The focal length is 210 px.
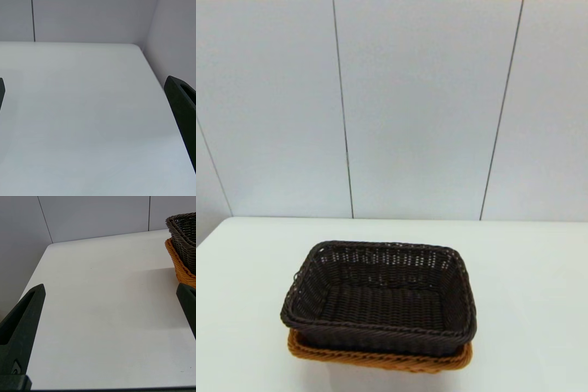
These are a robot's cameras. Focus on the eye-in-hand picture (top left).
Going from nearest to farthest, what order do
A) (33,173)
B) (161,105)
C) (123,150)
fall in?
(33,173), (123,150), (161,105)

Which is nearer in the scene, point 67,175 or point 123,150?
point 67,175

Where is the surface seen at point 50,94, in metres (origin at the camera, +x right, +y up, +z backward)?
(-0.118, 0.008, -0.504)

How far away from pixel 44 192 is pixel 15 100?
232 mm

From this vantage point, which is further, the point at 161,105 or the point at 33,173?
the point at 161,105

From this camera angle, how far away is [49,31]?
676 mm

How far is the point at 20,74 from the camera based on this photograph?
1.805 feet

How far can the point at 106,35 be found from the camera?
2.339 feet

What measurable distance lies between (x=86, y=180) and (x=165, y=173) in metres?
0.141

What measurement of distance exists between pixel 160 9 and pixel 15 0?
43.1 cm

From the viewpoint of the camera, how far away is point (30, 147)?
15.12 inches

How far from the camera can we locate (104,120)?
1.525 ft

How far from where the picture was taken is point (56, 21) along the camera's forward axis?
2.152ft

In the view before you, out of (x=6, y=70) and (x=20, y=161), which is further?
(x=6, y=70)

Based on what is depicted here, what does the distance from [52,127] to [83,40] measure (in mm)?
391

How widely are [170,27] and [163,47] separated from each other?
0.059 metres

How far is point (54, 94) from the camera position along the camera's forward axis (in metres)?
0.504

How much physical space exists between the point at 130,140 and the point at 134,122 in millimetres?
54

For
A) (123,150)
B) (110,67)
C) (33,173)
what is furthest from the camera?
(110,67)

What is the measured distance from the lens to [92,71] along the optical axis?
601mm

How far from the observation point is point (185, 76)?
52.0 centimetres

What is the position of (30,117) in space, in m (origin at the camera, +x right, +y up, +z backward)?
(-0.148, -0.042, -0.441)

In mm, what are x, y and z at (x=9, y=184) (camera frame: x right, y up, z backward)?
(-146, -142, -328)
